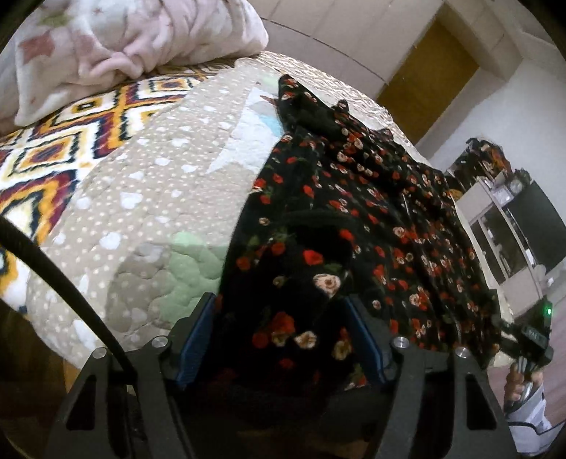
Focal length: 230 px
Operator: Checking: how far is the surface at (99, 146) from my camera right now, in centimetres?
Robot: about 15.7cm
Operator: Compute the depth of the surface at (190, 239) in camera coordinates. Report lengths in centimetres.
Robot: about 13.8cm
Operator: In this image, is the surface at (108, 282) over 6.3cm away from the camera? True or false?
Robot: true
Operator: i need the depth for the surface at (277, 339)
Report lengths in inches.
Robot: about 4.2in
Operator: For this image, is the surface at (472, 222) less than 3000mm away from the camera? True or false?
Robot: true
